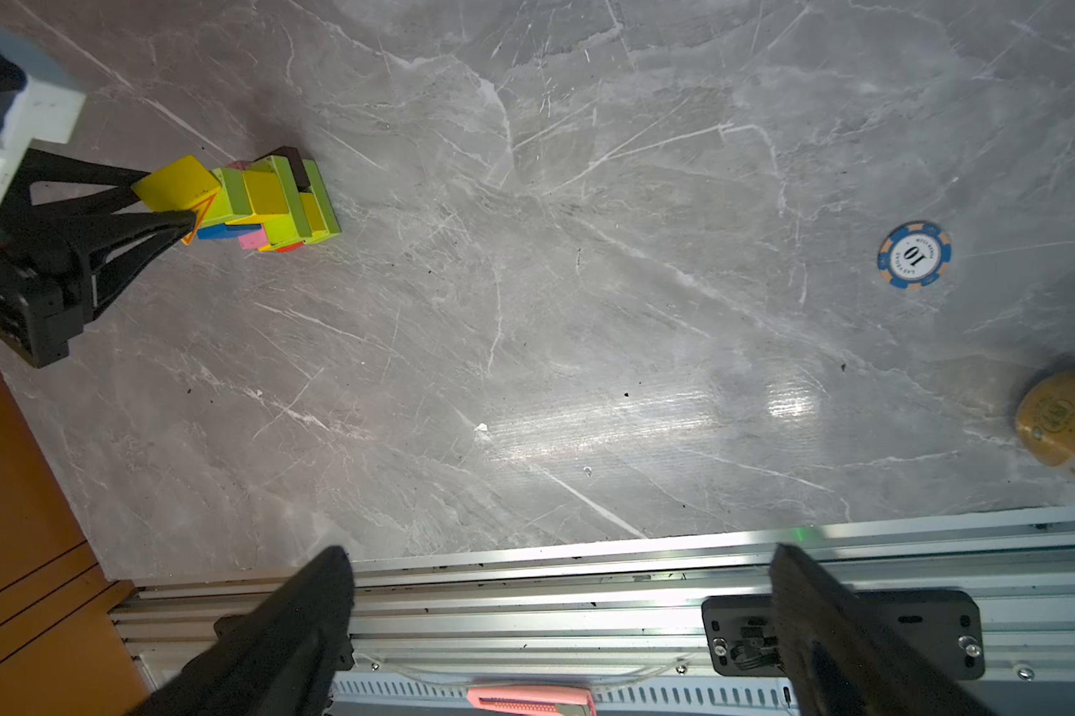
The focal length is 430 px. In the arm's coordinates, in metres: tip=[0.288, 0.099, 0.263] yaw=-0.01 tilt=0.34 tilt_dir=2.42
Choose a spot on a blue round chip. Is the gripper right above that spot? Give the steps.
Blue round chip: at (917, 248)
Spot straight below the gripper: (639, 312)
Offset right in the picture: about 0.177 m
Offset up in the picture: about 0.050 m
Picture right, in the arm's axes = (cos(yaw), sin(yaw)) = (cos(-0.01), sin(-0.01)) = (1.000, -0.010)
Picture up, in the arm's axes = (-sin(yaw), cos(yaw)) = (0.010, 1.000)
Move = offset right * picture right + offset up * picture up = 0.177 * (1.000, -0.010) + 0.050 * (0.010, 1.000) = (0.177, 0.048) m
Target = tip + move = (0.288, 0.099) + (0.177, 0.048) = (0.465, 0.147) m
Length of the move = sqrt(0.177^2 + 0.048^2) = 0.183 m
Lined up (within 0.02 m)? 0.183 >= 0.02, so no
